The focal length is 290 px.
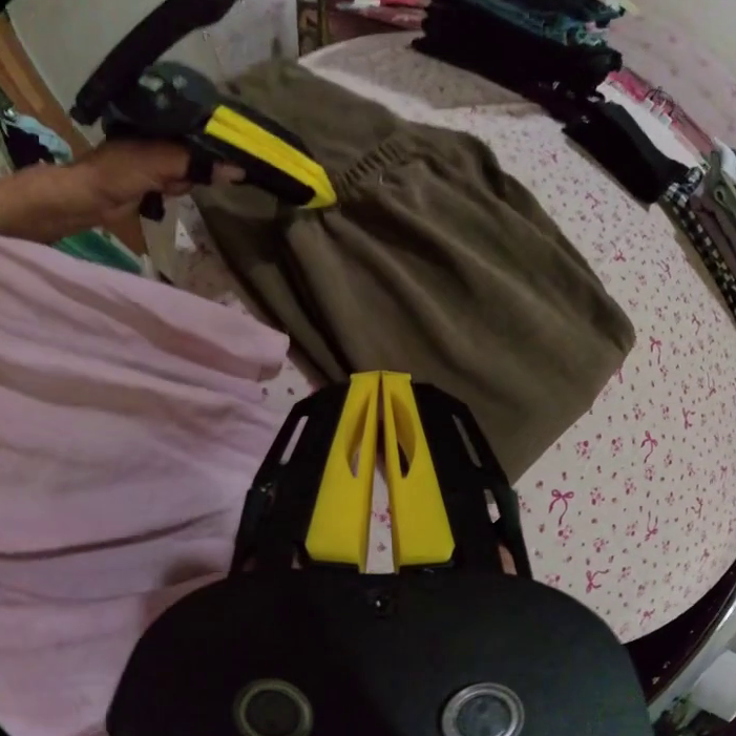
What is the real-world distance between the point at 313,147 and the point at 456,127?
0.738 ft

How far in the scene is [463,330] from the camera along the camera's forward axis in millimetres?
251

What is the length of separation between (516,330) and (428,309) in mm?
83

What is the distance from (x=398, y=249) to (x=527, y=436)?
8.29 inches

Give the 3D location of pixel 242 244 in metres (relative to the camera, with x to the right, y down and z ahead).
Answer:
(-0.133, -0.131, 0.279)

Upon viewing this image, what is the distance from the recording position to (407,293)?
0.855 feet

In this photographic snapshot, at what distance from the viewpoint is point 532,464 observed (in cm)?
24.0

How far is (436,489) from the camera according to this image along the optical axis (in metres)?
0.071

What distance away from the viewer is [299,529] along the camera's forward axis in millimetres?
63

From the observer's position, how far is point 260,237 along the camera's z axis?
0.279 meters

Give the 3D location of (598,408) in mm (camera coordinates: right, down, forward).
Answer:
(242, 41, 248)

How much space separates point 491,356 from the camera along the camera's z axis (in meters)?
0.244

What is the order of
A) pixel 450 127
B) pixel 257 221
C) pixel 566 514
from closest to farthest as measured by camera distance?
pixel 566 514
pixel 257 221
pixel 450 127

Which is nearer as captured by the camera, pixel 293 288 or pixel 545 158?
pixel 293 288

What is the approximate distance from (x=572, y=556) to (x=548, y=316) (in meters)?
0.245

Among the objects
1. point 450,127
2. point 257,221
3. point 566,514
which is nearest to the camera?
point 566,514

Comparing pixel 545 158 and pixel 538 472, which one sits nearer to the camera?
pixel 538 472

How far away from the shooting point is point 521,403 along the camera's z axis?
23.4cm

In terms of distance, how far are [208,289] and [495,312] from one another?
11.68 inches

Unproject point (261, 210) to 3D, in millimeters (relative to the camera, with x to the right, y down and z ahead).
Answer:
(-116, -172, 284)

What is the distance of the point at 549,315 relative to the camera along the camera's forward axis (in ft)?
0.818

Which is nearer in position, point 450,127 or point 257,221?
point 257,221

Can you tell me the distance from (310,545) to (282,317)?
8.94 inches
